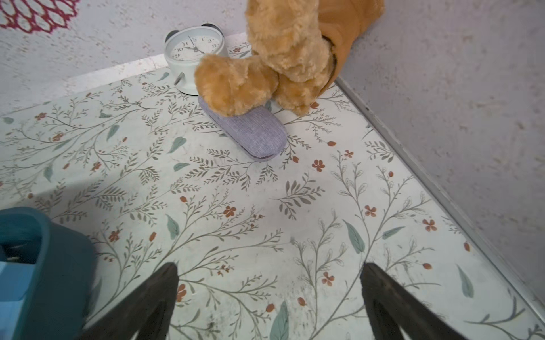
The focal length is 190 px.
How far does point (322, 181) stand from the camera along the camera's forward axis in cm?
24.4

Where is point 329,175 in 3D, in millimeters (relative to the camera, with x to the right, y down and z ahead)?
(76, 11, 248)

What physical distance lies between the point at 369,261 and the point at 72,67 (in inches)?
23.07

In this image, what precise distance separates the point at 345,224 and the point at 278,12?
0.665 feet

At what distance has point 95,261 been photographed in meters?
0.215

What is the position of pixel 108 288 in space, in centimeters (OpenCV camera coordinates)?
(-17.3, 12.1, 20.2)

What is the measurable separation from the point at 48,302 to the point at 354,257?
282 mm

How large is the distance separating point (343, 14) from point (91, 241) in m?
0.402

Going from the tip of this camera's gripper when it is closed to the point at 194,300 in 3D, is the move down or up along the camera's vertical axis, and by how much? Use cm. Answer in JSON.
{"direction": "down", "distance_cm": 7.4}

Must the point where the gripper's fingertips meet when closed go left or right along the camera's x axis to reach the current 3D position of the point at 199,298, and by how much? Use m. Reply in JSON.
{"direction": "left", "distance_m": 0.072}

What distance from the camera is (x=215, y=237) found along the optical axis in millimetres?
219

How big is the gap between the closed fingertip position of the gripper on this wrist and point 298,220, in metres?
0.131

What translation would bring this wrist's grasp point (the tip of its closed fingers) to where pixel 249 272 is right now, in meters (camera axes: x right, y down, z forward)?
(-0.023, 0.053, 0.104)

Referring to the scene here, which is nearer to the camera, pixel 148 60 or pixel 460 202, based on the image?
pixel 460 202

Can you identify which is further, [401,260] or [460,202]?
[460,202]

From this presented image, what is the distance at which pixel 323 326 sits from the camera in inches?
6.87

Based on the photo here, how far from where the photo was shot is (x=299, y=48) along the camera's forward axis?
6.76 inches

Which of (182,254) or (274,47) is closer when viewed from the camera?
(274,47)

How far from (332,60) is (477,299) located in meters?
0.281

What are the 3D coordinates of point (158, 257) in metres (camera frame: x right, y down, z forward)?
(-0.124, 0.095, 0.212)

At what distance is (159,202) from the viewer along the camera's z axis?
0.244m

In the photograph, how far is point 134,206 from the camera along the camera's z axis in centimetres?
24.4

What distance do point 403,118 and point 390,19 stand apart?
0.135 metres

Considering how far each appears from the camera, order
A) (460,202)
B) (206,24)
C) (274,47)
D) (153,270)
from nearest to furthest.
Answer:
1. (274,47)
2. (153,270)
3. (460,202)
4. (206,24)

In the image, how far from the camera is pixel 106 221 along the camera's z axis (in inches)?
9.33

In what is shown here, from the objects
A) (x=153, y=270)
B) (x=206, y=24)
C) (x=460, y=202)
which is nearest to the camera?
(x=153, y=270)

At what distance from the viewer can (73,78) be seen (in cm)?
38.1
